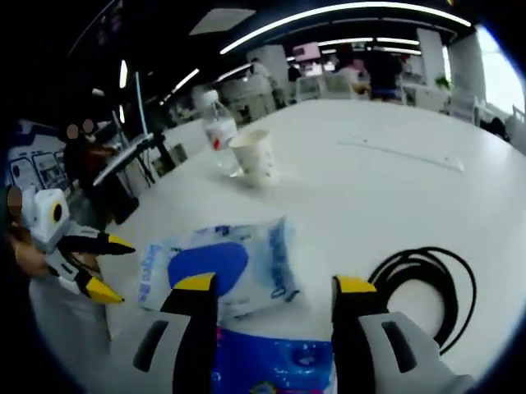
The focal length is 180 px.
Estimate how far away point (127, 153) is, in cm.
40.0
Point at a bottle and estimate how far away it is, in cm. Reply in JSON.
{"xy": [219, 125], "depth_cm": 27.8}
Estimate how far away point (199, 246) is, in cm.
20.5
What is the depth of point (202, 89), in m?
4.122
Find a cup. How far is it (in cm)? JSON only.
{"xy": [251, 147], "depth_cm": 23.8}
